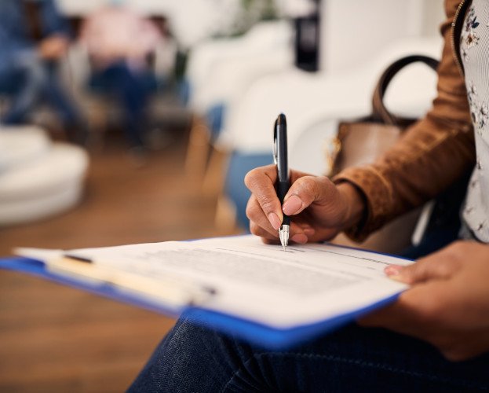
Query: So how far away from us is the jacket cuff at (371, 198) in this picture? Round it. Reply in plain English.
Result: Close to 0.97 m.
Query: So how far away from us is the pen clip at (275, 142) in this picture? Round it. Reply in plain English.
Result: Close to 0.92 m.
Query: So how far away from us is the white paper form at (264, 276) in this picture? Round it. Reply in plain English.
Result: Close to 0.72 m.
